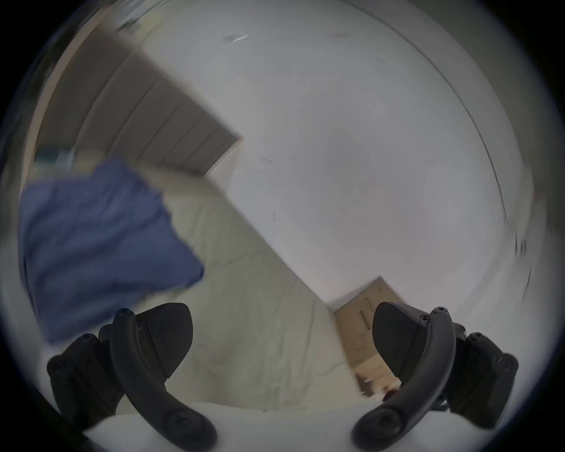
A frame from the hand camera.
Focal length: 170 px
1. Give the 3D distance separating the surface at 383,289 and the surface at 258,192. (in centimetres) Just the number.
116.2
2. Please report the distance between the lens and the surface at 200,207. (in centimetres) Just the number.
75.2
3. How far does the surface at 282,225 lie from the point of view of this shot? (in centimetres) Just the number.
117.8
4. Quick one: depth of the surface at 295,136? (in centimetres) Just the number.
106.8
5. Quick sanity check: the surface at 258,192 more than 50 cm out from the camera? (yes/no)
Yes
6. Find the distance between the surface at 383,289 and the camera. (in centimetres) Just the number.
103.8
